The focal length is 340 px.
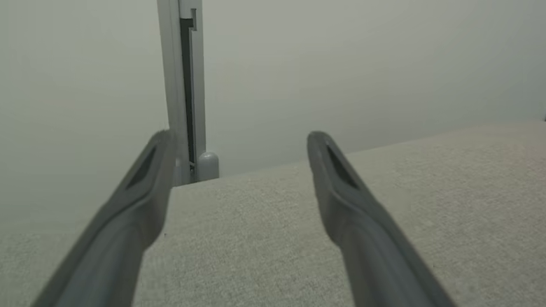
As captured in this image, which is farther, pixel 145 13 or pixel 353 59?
pixel 353 59

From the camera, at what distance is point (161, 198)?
0.275 ft

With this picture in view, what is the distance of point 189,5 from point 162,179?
1.601 feet

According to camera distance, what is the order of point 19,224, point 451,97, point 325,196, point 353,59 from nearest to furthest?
point 325,196 → point 19,224 → point 353,59 → point 451,97

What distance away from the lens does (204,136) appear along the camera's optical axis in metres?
0.619

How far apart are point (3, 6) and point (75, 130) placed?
0.197 metres

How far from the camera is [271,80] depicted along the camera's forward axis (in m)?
0.613

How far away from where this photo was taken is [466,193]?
34.1 centimetres

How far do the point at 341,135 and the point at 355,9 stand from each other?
0.257 metres

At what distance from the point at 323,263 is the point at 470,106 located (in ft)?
2.500

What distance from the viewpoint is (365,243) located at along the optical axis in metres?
0.073

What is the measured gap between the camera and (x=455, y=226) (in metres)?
0.295

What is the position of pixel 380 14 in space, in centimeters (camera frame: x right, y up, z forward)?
(20.1, 26.0, 63.1)

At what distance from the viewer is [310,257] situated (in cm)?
26.0

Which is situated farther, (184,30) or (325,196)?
(184,30)

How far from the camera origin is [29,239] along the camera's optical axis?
0.911ft

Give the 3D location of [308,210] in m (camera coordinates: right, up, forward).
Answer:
(0.031, -0.050, 0.313)

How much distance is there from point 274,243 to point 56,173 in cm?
44.0

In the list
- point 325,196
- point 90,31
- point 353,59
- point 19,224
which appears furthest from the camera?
point 353,59

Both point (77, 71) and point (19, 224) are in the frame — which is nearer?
point (19, 224)

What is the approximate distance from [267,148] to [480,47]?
0.534m

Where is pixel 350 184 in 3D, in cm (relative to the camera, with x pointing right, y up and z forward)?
(1.9, -0.8, 8.8)

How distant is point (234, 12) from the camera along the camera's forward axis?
1.735 ft
